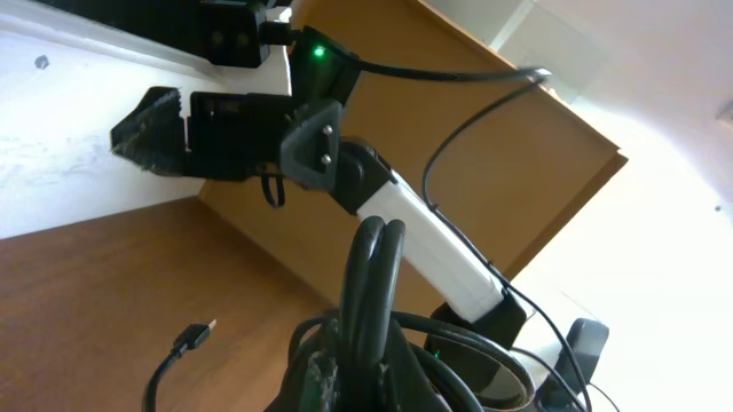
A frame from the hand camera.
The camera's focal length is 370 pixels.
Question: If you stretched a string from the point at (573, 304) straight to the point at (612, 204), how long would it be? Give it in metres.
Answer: About 0.679 metres, straight-line.

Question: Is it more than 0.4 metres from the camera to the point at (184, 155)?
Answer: no

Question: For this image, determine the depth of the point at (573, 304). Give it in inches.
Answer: Roughly 92.7 inches.

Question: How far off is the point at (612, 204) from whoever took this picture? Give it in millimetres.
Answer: About 2173 millimetres from the camera.

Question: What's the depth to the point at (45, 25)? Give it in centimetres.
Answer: I'd estimate 48.7 centimetres.

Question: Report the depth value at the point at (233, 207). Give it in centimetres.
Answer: It's 112.5 centimetres away.

